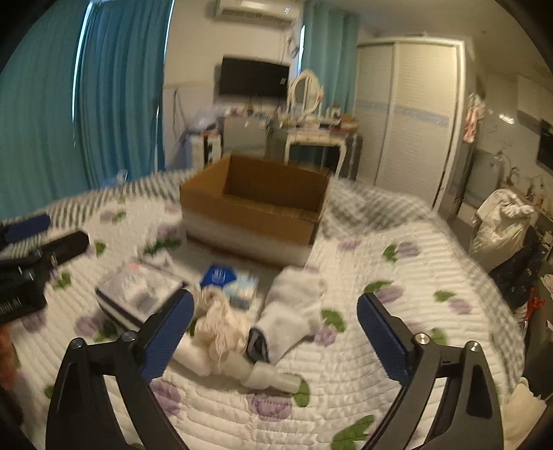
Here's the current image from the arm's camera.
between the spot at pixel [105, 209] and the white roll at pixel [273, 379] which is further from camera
The spot at pixel [105, 209] is the farther one.
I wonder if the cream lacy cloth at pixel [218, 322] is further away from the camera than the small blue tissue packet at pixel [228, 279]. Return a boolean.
False
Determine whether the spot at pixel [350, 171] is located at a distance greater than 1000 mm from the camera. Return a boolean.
True
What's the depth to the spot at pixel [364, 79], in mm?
That's 2011 mm.
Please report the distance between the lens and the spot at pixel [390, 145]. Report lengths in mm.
It's 2004 mm away.
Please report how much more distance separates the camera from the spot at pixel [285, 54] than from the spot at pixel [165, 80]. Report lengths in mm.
About 286 mm further away.
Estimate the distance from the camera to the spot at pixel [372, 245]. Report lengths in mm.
Its depth is about 376 mm.
